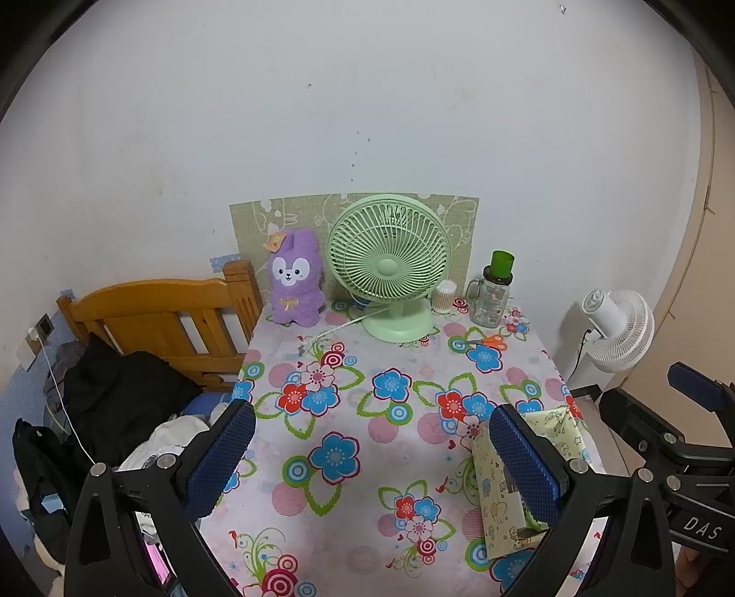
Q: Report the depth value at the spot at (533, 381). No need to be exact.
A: approximately 0.53m
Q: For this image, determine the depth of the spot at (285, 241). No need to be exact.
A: approximately 0.62m
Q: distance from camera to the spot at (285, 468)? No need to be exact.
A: approximately 0.40m
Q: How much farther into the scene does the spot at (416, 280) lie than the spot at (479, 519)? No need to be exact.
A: approximately 0.16m
